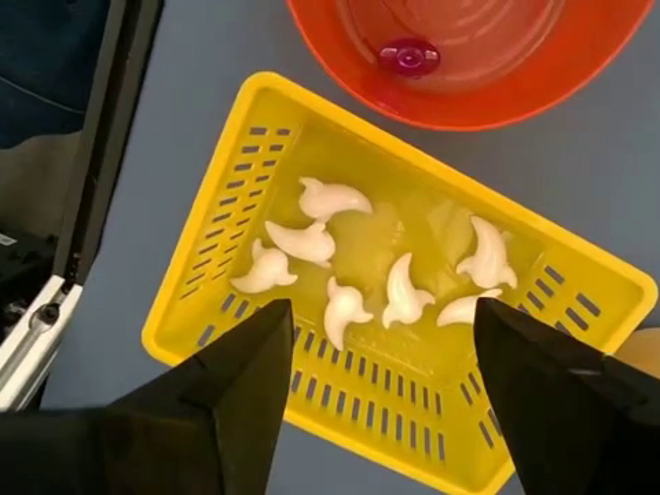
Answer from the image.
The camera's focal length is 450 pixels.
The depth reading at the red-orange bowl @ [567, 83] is 13.9 cm.
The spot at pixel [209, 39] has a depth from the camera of 18.7 cm.
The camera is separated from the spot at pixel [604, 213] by 19.1 cm.
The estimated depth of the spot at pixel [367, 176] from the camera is 19.5 cm.
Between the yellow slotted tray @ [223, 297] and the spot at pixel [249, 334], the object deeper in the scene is the yellow slotted tray @ [223, 297].
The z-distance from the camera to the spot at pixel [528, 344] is 8.1 cm.
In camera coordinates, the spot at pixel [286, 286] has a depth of 21.4 cm.
